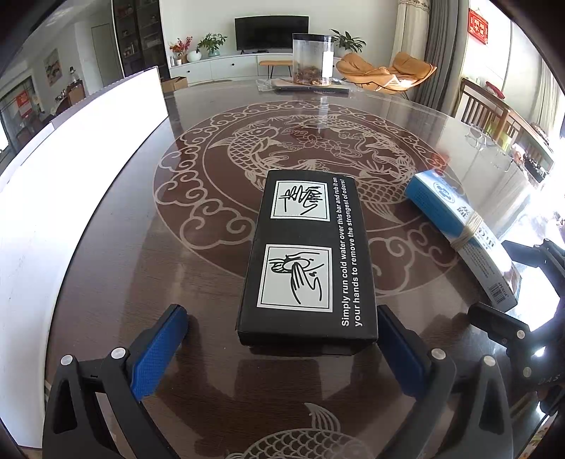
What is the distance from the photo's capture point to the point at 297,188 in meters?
0.122

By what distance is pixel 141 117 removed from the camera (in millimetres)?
222

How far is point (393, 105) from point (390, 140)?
0.216 m

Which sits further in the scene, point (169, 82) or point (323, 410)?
point (169, 82)

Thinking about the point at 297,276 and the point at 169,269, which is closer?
the point at 297,276

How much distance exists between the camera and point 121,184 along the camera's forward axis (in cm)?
18.7

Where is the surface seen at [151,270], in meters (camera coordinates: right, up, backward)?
(-0.084, -0.016, -0.128)

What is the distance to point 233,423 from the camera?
0.079m

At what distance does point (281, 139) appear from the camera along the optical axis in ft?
0.706

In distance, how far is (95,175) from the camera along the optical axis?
6.29 inches

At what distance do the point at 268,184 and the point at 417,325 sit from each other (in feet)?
0.399

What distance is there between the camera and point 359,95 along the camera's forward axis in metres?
0.346

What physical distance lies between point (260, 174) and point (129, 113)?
209 millimetres

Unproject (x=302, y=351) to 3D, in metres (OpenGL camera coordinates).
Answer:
(0.012, -0.050, -0.094)

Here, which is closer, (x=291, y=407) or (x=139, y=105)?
(x=291, y=407)

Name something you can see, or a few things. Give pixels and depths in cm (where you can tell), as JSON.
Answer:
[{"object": "glossy table", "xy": [176, 282], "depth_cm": 12.4}, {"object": "clear cylinder jar", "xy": [312, 59]}, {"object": "black box", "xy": [306, 254], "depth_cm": 9.4}, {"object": "white board", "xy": [71, 184]}]

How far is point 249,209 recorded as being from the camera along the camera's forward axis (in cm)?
15.6

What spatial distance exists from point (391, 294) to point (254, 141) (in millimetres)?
197
